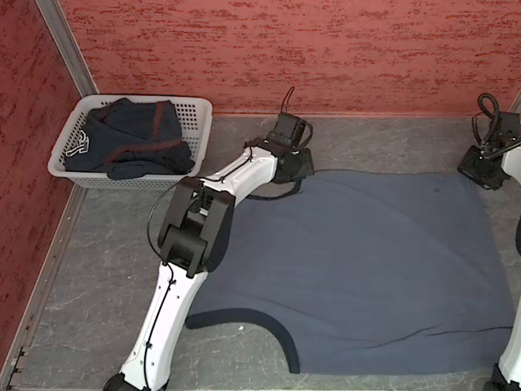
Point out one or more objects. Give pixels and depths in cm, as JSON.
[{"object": "dark navy maroon-trimmed tank top", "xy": [123, 138], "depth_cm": 107.0}]
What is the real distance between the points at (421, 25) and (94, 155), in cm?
85.2
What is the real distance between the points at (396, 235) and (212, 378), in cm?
50.2
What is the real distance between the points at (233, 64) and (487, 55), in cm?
65.7
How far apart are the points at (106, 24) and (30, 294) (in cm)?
64.1
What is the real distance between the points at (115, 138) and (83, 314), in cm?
40.7
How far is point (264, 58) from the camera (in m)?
1.119
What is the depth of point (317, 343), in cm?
83.8
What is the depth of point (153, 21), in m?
1.033
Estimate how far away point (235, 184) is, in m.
0.697
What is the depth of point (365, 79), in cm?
117.0
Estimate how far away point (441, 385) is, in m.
0.803
